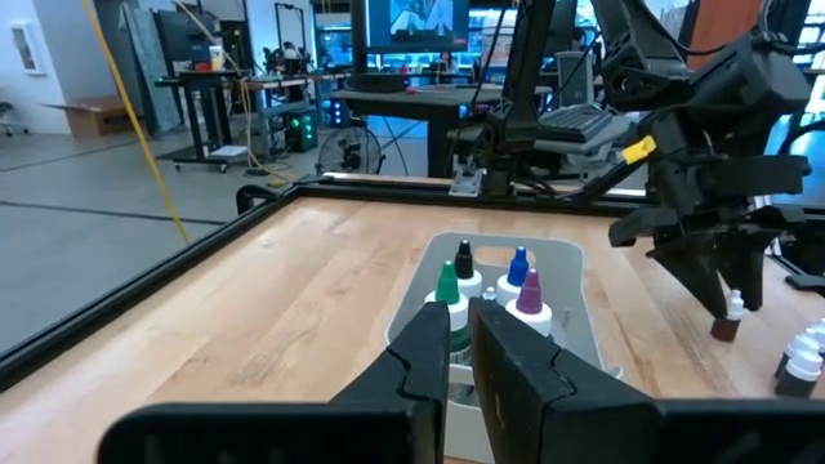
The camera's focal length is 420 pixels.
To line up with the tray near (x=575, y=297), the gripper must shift right.
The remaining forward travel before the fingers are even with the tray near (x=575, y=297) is 0.232 metres.
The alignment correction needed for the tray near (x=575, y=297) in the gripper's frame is 0.130 metres right and 0.121 metres down.
